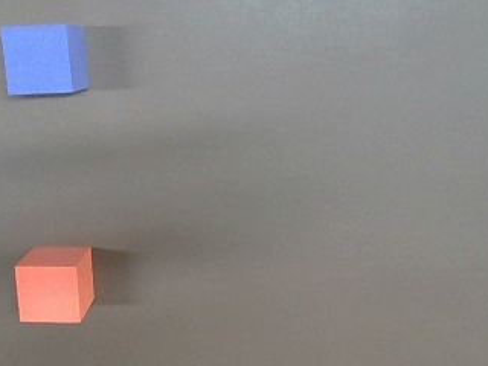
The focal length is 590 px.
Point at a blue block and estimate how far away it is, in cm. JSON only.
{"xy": [43, 54], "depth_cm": 52.0}
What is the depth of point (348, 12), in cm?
56.2
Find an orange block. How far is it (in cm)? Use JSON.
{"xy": [54, 275], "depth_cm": 58.0}
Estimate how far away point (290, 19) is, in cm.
56.6
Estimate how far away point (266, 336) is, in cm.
65.6
